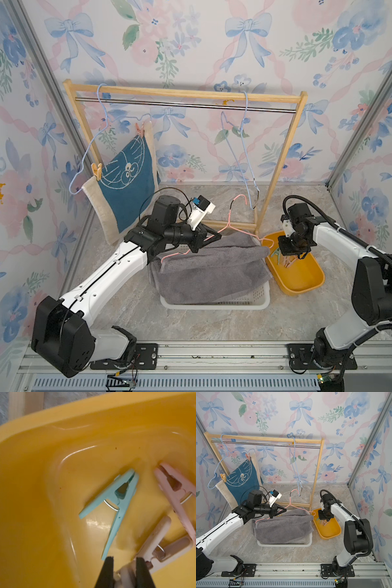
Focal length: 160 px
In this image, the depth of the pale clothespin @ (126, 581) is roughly 8.0cm.
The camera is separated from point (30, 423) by 7.2cm.
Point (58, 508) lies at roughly 14.9cm from the camera.
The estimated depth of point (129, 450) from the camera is 12.5cm.
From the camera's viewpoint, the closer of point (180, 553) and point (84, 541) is point (180, 553).
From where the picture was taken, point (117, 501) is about 12.6cm away.
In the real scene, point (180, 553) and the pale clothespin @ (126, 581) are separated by 7.6cm, point to point.
